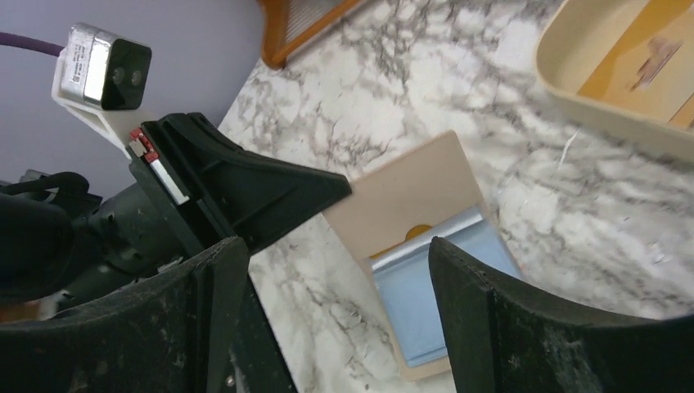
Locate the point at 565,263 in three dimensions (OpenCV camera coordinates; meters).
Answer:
(0.133, 0.040, 0.217)

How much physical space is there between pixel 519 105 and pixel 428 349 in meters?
0.192

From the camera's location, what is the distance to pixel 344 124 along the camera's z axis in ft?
1.333

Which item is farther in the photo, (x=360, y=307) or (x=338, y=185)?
(x=360, y=307)

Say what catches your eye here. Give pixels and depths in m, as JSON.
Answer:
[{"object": "pocket", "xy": [446, 291], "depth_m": 0.121}]

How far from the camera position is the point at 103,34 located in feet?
0.629

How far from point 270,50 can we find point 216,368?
0.505m

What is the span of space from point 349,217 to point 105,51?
0.558ft

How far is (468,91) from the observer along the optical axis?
0.996 feet

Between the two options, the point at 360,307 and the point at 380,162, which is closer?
the point at 360,307

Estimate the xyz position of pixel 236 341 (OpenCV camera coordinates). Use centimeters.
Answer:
(-13.4, 17.0, 42.0)

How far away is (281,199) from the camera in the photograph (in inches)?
9.17

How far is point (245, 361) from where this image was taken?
15.70 inches

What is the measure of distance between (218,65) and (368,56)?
1.176ft

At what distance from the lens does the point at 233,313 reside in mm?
132

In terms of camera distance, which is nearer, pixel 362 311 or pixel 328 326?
pixel 362 311

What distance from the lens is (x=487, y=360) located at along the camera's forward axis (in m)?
0.086

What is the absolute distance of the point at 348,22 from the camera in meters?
0.466
